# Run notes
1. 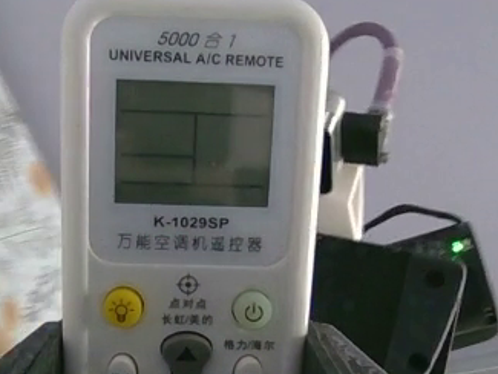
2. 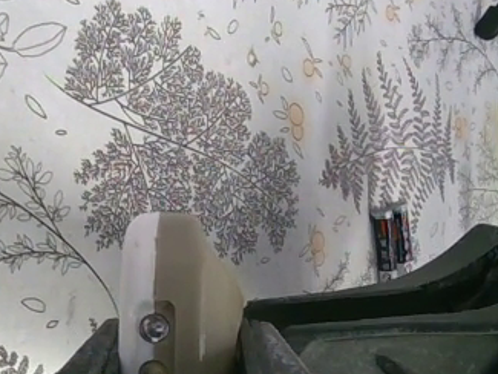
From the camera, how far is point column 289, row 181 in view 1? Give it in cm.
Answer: 12.5
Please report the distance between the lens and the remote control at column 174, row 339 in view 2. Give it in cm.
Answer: 10.9
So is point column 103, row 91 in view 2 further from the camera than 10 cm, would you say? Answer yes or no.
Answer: Yes.
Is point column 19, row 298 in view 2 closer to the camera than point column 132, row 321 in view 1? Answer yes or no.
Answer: No.
